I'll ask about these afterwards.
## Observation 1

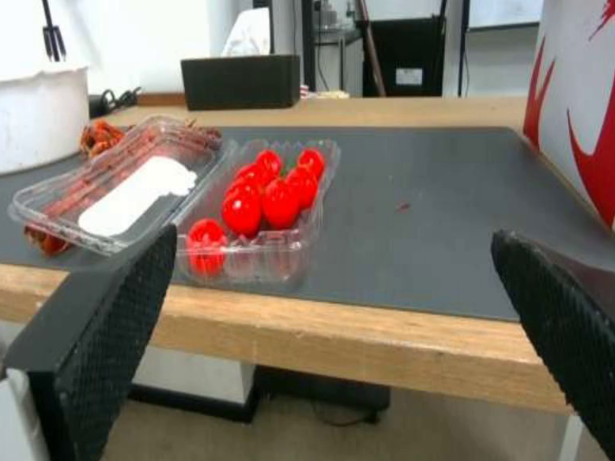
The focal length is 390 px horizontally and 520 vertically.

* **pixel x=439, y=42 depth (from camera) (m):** 2.44
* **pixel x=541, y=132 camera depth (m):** 0.41
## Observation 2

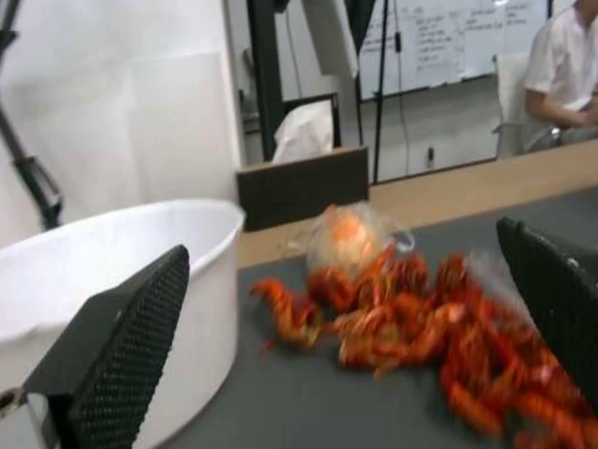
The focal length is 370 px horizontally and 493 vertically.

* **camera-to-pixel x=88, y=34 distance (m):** 0.63
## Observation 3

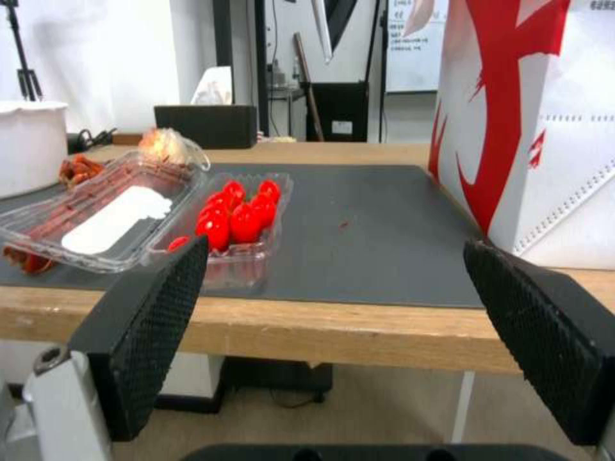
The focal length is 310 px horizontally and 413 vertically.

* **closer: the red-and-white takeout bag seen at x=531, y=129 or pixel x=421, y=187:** red-and-white takeout bag seen at x=531, y=129
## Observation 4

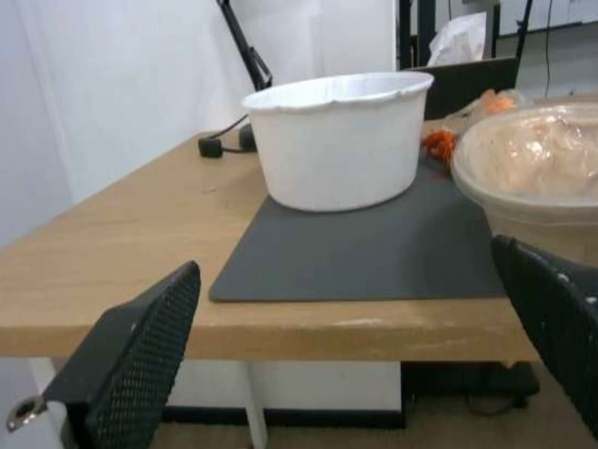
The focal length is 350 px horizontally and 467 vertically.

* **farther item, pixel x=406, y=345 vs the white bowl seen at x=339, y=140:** white bowl seen at x=339, y=140
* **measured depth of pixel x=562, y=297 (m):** 0.08
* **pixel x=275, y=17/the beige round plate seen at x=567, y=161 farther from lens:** pixel x=275, y=17
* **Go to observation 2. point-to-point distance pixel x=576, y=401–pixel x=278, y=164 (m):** 0.47
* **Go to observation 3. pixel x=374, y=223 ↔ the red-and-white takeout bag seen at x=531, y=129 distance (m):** 0.16
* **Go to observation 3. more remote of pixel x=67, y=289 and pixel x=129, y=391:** pixel x=67, y=289
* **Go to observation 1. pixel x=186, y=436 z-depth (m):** 1.16
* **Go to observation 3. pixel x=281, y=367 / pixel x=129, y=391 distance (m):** 1.21
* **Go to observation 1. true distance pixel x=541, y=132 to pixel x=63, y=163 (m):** 0.59
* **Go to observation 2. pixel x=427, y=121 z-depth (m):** 2.82
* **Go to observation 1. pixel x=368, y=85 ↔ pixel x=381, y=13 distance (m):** 0.35
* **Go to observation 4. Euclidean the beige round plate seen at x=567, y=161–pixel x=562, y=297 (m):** 0.26
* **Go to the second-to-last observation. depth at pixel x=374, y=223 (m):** 0.35
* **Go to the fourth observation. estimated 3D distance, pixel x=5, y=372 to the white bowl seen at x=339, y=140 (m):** 0.90
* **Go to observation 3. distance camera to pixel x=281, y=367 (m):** 1.24
